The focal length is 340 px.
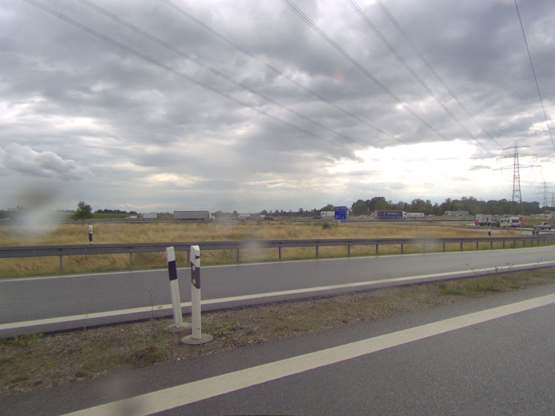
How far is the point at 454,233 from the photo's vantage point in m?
21.7

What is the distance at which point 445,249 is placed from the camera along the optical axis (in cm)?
1905

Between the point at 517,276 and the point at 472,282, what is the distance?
1.96 meters

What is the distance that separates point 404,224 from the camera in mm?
73137

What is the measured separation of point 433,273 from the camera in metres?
9.50

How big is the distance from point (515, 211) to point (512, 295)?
3264 inches

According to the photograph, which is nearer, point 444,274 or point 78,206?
point 444,274

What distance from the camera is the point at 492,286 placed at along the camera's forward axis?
7476 mm

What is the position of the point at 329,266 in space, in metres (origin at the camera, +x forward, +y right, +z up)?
(10.83, 1.64, -1.79)

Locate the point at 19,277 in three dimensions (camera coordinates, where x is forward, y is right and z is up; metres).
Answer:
(8.41, -6.58, -1.71)

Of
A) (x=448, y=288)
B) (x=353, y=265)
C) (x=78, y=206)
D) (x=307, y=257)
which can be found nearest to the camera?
(x=448, y=288)

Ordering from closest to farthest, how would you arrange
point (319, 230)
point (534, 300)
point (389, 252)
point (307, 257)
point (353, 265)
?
point (534, 300), point (353, 265), point (307, 257), point (389, 252), point (319, 230)

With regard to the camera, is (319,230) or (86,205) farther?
(86,205)

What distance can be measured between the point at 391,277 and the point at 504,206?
81.3 meters

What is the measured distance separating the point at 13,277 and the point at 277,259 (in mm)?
8111

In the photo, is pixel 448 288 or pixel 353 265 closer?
pixel 448 288

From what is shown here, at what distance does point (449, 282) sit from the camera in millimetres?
8276

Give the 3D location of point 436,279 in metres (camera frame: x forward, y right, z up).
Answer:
(7.86, 3.59, -1.57)

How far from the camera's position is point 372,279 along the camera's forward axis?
827cm

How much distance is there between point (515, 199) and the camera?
246 ft

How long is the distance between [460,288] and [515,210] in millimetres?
82501

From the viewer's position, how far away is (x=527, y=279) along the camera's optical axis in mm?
8419

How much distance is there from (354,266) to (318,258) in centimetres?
278
